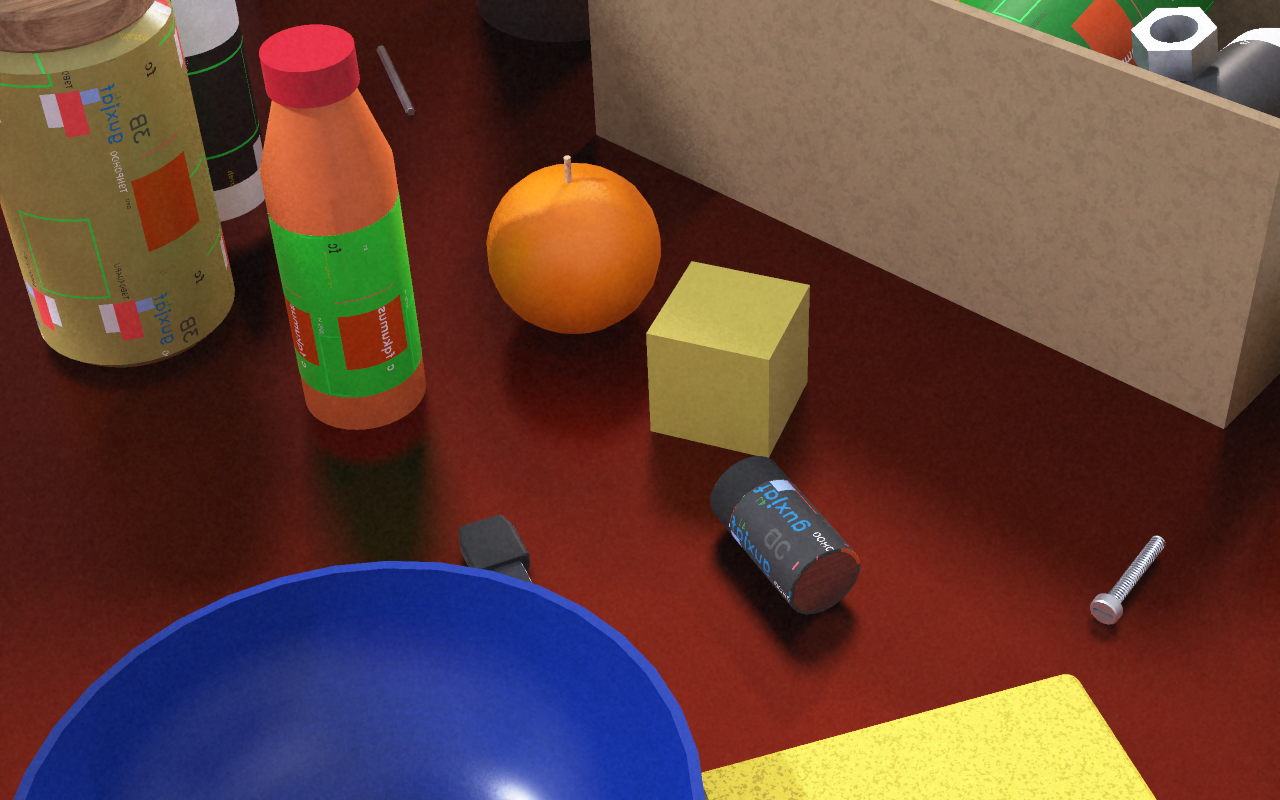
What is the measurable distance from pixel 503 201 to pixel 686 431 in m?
0.111

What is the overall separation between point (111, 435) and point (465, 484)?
0.132 metres

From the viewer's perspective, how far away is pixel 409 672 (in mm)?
538

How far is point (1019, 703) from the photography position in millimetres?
518

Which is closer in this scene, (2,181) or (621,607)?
(621,607)

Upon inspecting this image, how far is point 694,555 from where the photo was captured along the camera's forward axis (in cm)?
61.0

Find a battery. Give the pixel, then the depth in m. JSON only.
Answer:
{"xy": [785, 535], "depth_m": 0.581}

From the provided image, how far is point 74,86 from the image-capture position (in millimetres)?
614

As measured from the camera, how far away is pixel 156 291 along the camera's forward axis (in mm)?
673

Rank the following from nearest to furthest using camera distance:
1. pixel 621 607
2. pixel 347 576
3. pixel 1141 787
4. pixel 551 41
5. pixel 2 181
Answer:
pixel 1141 787
pixel 347 576
pixel 621 607
pixel 2 181
pixel 551 41

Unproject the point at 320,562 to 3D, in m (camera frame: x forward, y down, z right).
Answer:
(0.614, 0.053, -0.105)

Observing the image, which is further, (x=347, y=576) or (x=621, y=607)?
(x=621, y=607)

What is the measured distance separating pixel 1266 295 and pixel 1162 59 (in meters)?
0.098

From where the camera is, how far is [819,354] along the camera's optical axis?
0.687m

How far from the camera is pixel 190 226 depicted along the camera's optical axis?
0.672m

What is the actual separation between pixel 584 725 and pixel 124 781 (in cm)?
12.5

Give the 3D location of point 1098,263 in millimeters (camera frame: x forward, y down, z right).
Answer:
(648, -47, 159)

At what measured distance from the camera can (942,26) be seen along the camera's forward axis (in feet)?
2.110
